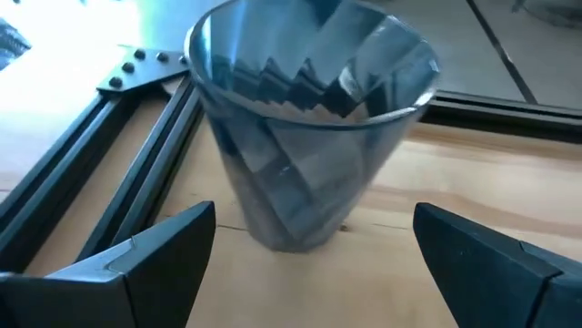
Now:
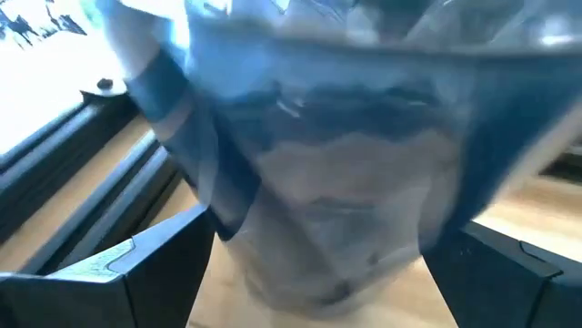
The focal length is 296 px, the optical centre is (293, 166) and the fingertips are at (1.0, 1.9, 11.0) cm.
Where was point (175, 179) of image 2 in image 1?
[192, 134]
